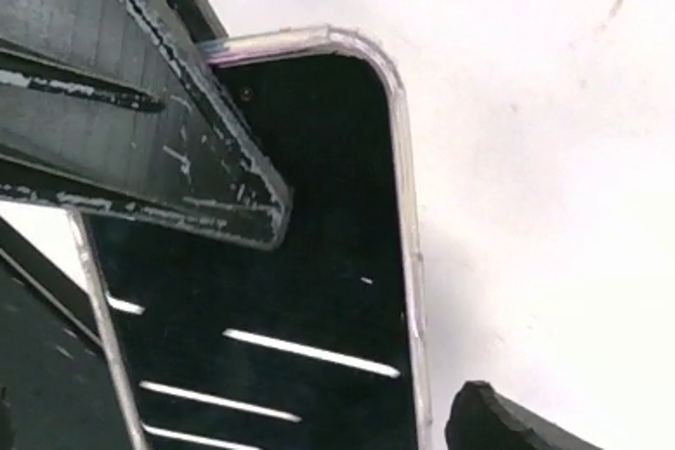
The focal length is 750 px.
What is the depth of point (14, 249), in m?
0.38
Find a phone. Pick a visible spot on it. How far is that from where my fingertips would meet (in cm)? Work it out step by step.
Where the fingertips would meet: pixel (232, 399), depth ≈ 14.9 cm
Phone: pixel (266, 355), depth ≈ 17.5 cm
Ahead = object depth − fingertip depth = 17.5 − 14.9 = 2.6 cm
Right of the fingertips ≈ 0.8 cm
Down from the fingertips ≈ -0.7 cm
Straight-line distance = √(ahead² + right² + down²) = √(2.6² + 0.8² + (-0.7)²) = 2.8 cm
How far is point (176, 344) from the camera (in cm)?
17.9
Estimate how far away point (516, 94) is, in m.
0.30
